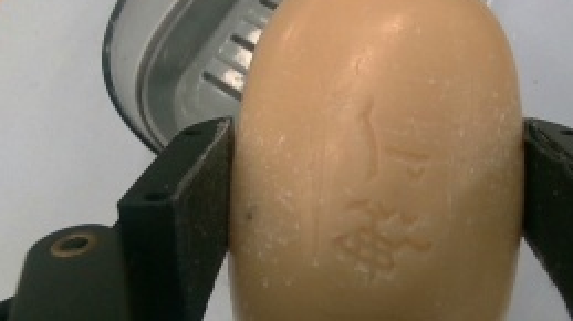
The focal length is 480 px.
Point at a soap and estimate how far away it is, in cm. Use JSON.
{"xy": [379, 169], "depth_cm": 8.5}
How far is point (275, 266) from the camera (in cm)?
8.8
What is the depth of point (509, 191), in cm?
9.5
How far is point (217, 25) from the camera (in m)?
0.178
